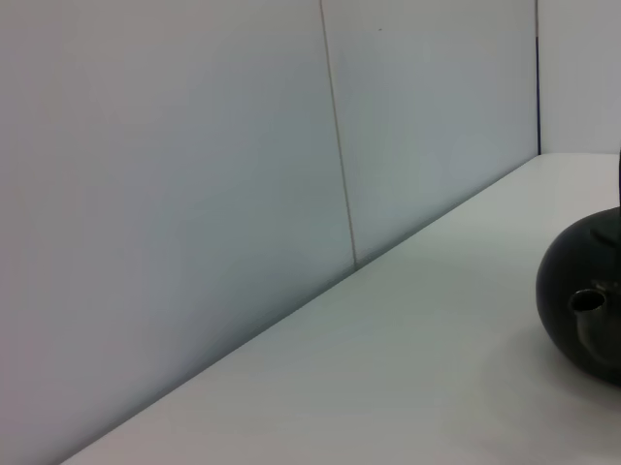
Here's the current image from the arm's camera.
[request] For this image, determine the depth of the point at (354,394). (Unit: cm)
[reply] 38.4 cm
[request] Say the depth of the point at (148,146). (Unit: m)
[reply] 0.401 m
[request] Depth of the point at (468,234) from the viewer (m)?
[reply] 0.602 m
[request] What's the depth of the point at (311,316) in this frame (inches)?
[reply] 19.5 in
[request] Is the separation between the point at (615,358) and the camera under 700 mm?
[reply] Yes
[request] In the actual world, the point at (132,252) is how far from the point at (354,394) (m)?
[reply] 0.177 m
